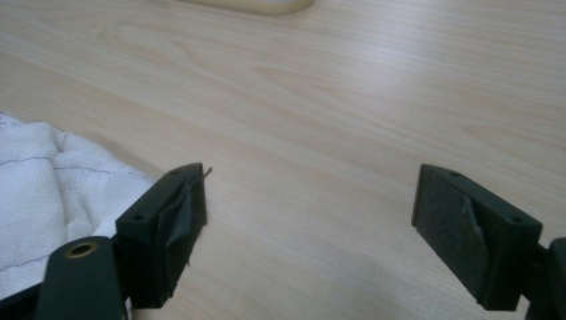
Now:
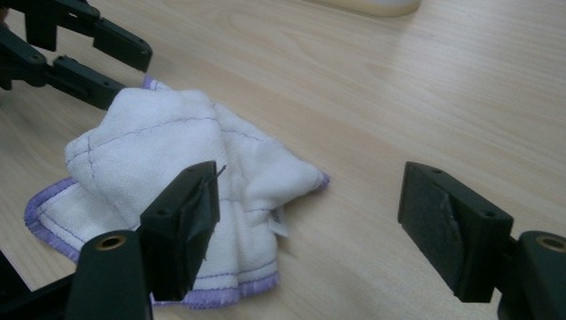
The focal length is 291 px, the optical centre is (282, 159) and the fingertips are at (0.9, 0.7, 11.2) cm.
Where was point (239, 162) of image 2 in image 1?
[83, 203]
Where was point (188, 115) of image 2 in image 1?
[6, 158]
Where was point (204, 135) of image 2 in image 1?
[25, 180]
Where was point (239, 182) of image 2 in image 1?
[83, 227]
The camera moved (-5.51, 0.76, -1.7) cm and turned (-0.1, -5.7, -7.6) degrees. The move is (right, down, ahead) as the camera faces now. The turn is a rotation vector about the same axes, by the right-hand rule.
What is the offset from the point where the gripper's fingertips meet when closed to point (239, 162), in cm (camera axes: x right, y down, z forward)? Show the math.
In image 1: (83, 203)
Lens distortion: small
Corrected for the turn = (83, 203) rotated by (0.1, 5.7, 7.6) degrees = (119, 177)
Parallax in x = 119 - 239 = -120 px
Pixels from centre = 119 - 282 = -163 px
Depth = (focal length × move right - pixels from centre × move ahead) / parallax = (291 × (-5.51) - (-163) × (-1.7)) / (-120) = (-1603.41 - 277.1) / (-120) = -1880.51 / (-120) = 15.7 cm
Right of the camera = (x - centre x) × depth / focal length = (239 - 282) × 15.7 / 291 = -2.3 cm
Down from the camera = (y - centre y) × depth / focal length = (162 - 159) × 15.7 / 291 = 0.2 cm
From the fingertips = (right, down, depth) - fingertips = (-2.3, 0.2, 15.7) - (0.9, 0.7, 11.2) = (-3.2, -0.5, 4.5) cm
If I closed now, would that point be between the fingertips? no
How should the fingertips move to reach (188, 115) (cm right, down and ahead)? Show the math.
In image 1: (6, 158)
Lens distortion: small
Corrected for the turn = (6, 158) rotated by (0.1, 5.7, 7.6) degrees = (59, 126)
Parallax in x = 59 - 188 = -129 px
Pixels from centre = 59 - 282 = -223 px
Depth = (focal length × move right - pixels from centre × move ahead) / parallax = (291 × (-5.51) - (-223) × (-1.7)) / (-129) = (-1603.41 - 379.1) / (-129) = -1982.51 / (-129) = 15.4 cm
Right of the camera = (x - centre x) × depth / focal length = (188 - 282) × 15.4 / 291 = -5.0 cm
Down from the camera = (y - centre y) × depth / focal length = (115 - 159) × 15.4 / 291 = -2.3 cm
From the fingertips = (right, down, depth) - fingertips = (-5.0, -2.3, 15.4) - (0.9, 0.7, 11.2) = (-5.9, -3.0, 4.2) cm
If I closed now, would that point be between the fingertips? no
